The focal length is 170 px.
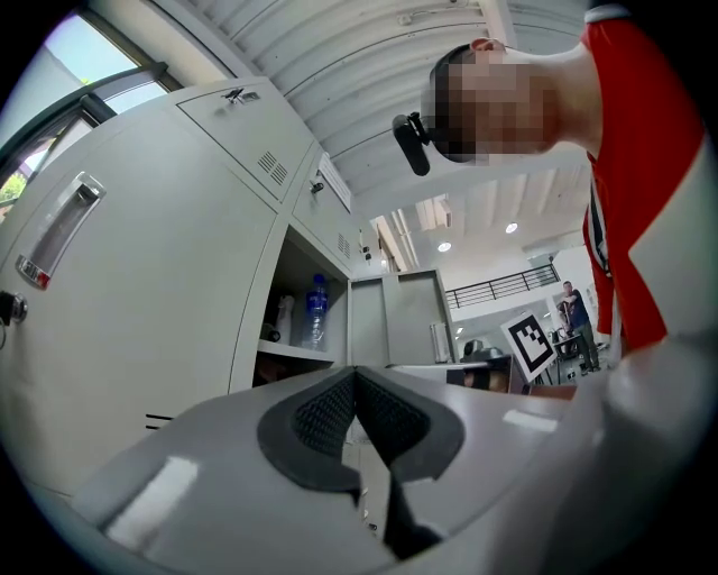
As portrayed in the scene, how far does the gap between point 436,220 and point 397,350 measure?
5.911 metres

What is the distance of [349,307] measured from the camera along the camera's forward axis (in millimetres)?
450

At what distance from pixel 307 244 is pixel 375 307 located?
0.757 feet

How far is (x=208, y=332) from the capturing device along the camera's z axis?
0.141 metres

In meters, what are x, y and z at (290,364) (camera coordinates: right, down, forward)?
(-0.214, 0.246, 0.482)

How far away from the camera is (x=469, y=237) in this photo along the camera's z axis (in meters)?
5.408

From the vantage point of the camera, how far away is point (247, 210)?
21.8 centimetres

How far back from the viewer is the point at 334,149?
4.589 ft

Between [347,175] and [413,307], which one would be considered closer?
[413,307]

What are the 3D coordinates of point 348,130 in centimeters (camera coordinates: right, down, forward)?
(-9.2, -143.1, 123.5)

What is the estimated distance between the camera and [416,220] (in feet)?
16.633

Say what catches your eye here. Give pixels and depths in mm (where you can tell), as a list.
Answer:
- open grey metal locker (293,281): 512 mm
- closed grey locker door (157,281)
- blue label (321,303): 458 mm
- white ribbed ceiling (337,69)
- recessed metal handle (63,230)
- black-and-white marker cube (527,343)

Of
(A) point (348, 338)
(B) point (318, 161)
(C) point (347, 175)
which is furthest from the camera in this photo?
(C) point (347, 175)

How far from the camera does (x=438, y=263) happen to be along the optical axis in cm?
651.8

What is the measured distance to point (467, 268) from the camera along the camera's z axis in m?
5.998

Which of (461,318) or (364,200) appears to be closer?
(364,200)

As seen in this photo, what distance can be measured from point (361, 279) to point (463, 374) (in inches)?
14.68

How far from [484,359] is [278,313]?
545 mm
